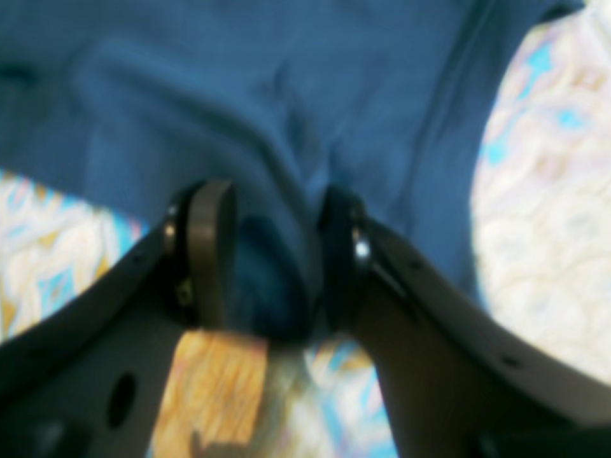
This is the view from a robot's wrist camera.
[request] Depth to pixel x=189, y=23, please. (in millimeters)
[reply] Estimated at 189 mm.
[request] For this photo, is pixel x=64, y=332 or pixel x=179, y=397 closer to the camera?
[reply] Pixel x=64, y=332.
[request] Going by depth from the camera, is pixel x=139, y=253 the nearer one relative to pixel x=314, y=48? True or false?
[reply] true
